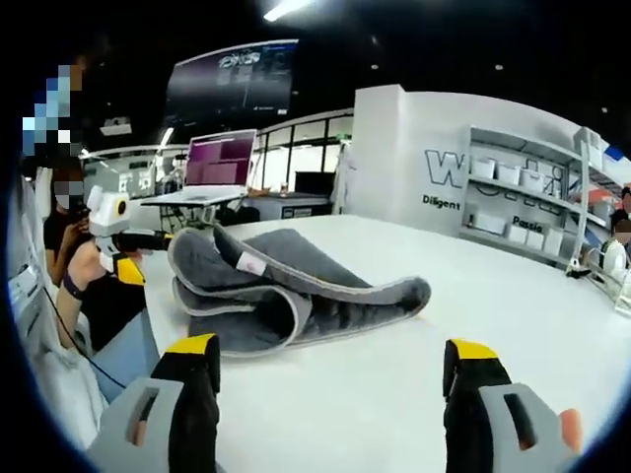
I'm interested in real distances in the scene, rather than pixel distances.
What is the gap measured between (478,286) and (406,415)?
0.40 m

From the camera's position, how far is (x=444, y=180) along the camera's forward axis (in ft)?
7.66

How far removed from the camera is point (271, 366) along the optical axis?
7.06 inches

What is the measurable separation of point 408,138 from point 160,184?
17.586 feet

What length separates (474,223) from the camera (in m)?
1.93

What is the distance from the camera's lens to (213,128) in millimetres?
679

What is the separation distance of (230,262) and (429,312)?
11.72 inches

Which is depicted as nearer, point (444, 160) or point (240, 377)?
point (240, 377)

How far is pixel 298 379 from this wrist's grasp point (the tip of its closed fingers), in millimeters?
90

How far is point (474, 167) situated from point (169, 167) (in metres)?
6.51

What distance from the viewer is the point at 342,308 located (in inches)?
10.61

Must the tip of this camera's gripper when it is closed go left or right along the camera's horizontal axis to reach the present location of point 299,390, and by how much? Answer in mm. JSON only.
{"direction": "left", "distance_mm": 37}

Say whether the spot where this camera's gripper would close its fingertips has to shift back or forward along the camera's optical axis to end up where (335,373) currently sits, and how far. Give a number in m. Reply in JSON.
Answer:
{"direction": "forward", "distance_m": 0.051}

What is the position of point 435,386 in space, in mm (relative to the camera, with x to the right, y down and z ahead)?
(109, 142, 155)

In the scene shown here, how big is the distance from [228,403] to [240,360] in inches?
2.23

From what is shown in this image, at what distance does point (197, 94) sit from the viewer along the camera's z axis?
54.6cm

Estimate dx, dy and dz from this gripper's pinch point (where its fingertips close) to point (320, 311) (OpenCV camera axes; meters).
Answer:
(-0.020, 0.030, 0.135)

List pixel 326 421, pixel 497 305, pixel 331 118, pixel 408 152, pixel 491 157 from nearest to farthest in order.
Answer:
pixel 326 421 → pixel 497 305 → pixel 491 157 → pixel 408 152 → pixel 331 118

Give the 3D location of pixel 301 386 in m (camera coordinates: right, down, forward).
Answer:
(-0.024, 0.129, 0.159)

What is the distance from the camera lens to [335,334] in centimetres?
22.7

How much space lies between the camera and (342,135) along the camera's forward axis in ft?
11.87

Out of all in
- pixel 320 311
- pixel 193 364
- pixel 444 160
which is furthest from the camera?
pixel 444 160

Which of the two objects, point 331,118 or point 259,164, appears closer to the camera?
point 331,118

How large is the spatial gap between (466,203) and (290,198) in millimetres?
2246

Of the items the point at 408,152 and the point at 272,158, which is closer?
the point at 408,152

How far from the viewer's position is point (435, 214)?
250.4cm

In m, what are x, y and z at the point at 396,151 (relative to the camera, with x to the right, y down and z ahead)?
(0.913, -1.262, 2.455)
